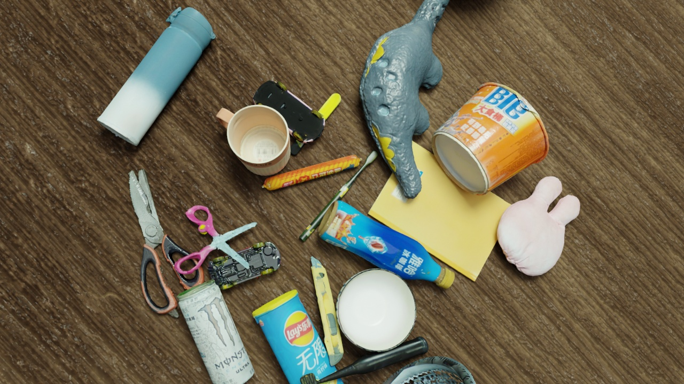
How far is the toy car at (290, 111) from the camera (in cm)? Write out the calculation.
Endpoints: (259, 86), (319, 136)
True size ≈ 12.2 cm
Size in the image = √((319 − 259)² + (136 − 86)²) = 78 px
Focal length ≈ 490 px
Depth = focal length × true size / size in the image = 490 × 12.2 / 78 = 76.6 cm
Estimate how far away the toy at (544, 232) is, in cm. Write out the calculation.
Endpoints: (574, 195), (508, 261)
True size ≈ 15.1 cm
Size in the image = √((574 − 508)² + (261 − 195)²) = 93 px
Depth = focal length × true size / size in the image = 490 × 15.1 / 93 = 79.6 cm
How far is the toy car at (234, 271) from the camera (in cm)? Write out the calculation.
Endpoints: (210, 276), (279, 253)
True size ≈ 10.9 cm
Size in the image = √((279 − 210)² + (276 − 253)²) = 73 px
Depth = focal length × true size / size in the image = 490 × 10.9 / 73 = 73.2 cm
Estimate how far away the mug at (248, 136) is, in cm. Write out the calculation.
Endpoints: (219, 110), (284, 167)
True size ≈ 12.5 cm
Size in the image = √((284 − 219)² + (167 − 110)²) = 86 px
Depth = focal length × true size / size in the image = 490 × 12.5 / 86 = 71.2 cm
